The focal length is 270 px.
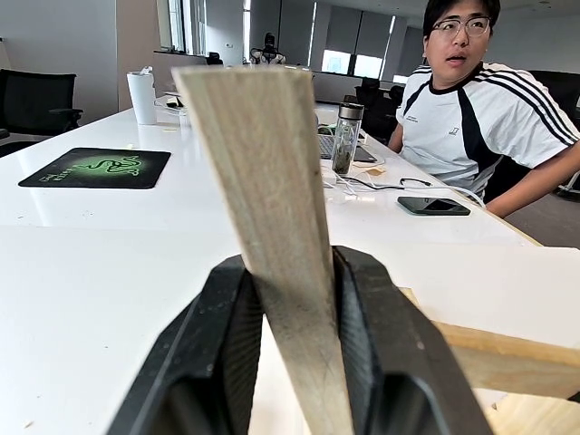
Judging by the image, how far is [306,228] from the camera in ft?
0.225

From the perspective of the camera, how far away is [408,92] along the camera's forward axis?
106.5cm

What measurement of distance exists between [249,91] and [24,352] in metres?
0.315

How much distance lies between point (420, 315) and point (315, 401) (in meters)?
0.060

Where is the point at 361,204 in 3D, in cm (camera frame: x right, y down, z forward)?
(13.7, -7.0, 57.8)

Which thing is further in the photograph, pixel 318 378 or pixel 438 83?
pixel 438 83

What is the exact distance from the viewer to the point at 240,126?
0.199 feet

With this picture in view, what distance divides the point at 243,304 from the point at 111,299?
0.296 meters

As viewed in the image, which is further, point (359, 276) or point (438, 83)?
point (438, 83)

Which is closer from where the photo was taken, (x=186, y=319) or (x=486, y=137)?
(x=186, y=319)

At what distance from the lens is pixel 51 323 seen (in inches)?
10.33

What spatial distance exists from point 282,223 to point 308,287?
0.066ft

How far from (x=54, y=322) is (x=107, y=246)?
0.129m

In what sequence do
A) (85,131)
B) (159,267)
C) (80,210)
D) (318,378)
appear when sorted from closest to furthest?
(318,378) → (159,267) → (80,210) → (85,131)

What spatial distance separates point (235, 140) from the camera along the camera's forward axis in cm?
6.2

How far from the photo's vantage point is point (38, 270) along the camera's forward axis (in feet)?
1.048

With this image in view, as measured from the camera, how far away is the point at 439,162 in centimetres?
98.1

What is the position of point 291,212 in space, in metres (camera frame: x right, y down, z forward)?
(-0.001, -0.006, 0.067)

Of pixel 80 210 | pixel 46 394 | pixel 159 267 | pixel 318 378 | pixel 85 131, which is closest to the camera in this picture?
pixel 318 378

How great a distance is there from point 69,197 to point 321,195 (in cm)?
57.1

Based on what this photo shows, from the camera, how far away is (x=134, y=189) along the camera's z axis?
1.708ft

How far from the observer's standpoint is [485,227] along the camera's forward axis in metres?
0.546

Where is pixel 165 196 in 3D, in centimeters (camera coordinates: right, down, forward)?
(-24.4, -7.7, 51.3)
